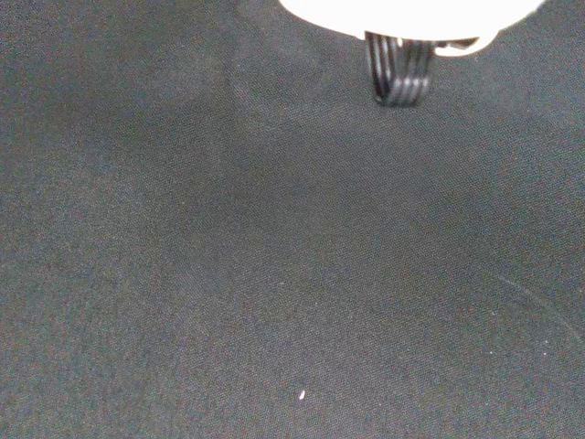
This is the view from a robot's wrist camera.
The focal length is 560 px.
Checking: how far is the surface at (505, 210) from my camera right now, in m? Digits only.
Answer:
0.212
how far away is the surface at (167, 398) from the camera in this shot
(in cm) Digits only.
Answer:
21.1
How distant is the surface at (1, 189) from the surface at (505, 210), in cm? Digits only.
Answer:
19.1
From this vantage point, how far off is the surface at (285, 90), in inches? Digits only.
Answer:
8.4
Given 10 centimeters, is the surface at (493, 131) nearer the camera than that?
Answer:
No.
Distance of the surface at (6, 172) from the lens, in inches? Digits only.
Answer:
8.4
